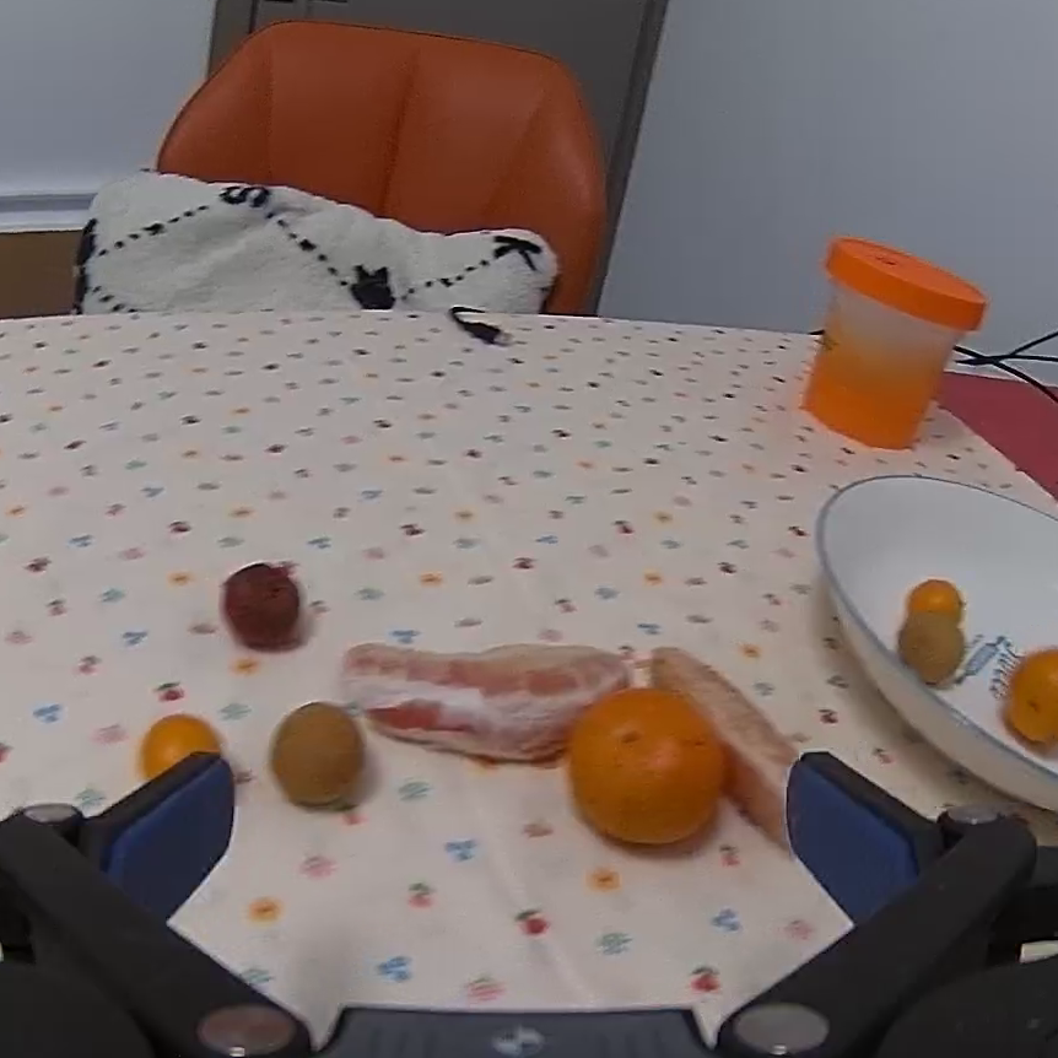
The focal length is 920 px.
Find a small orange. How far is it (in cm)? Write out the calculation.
Position in the image: (643, 759)
Endpoints: (568, 767), (728, 767)
Apparent size = 728 − 568 = 160 px
Actual size ≈ 4.2 cm
Distance = focal length × actual size ÷ apparent size = 920 × 4.2 ÷ 160 = 24.1 cm
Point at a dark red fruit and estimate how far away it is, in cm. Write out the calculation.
Position in the image: (262, 598)
Endpoints: (261, 563), (261, 649)
Apparent size = 649 − 563 = 86 px
Actual size ≈ 2.6 cm
Distance = focal length × actual size ÷ apparent size = 920 × 2.6 ÷ 86 = 27.8 cm
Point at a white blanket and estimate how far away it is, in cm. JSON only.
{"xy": [172, 244], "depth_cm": 77.7}
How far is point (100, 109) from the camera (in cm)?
135.9
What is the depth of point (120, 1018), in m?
0.058
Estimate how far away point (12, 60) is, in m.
1.238
